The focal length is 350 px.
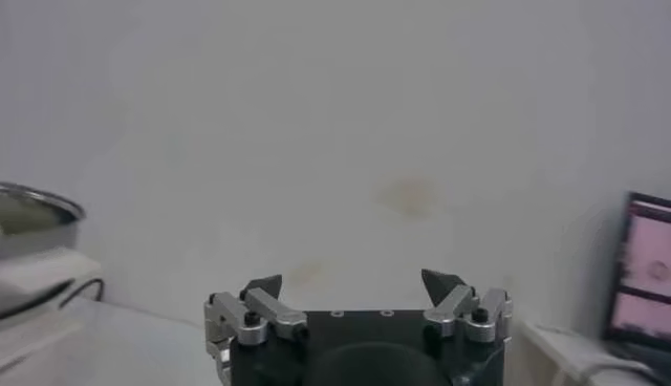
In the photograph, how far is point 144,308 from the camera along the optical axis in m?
0.643

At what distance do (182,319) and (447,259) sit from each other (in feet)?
1.625

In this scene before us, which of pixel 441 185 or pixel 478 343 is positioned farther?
pixel 441 185

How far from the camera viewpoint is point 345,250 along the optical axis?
0.618 meters

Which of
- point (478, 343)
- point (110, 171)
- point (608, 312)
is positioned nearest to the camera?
point (478, 343)

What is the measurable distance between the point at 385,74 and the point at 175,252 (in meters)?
0.490

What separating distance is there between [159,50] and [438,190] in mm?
559

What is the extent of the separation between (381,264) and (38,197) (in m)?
0.509

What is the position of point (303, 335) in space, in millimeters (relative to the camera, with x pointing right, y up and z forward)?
(-15, -59, 149)

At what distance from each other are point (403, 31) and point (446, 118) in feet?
0.531

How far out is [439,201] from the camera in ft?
1.969

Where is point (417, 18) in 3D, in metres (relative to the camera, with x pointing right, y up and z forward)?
(0.132, 0.300, 0.581)

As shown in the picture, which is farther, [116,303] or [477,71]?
[116,303]

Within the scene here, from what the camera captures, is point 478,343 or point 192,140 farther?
point 192,140

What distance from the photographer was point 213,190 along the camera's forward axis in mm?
624

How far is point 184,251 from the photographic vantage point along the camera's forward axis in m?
0.634

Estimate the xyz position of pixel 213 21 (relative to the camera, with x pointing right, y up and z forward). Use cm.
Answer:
(-22.2, 30.9, 60.9)

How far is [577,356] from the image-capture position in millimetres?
473

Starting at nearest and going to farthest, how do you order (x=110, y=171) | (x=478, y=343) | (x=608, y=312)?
(x=478, y=343)
(x=608, y=312)
(x=110, y=171)

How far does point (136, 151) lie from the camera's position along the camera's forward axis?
63.4cm

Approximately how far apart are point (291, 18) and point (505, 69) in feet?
1.222

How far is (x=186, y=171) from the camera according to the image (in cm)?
62.7

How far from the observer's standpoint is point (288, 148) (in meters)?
0.610
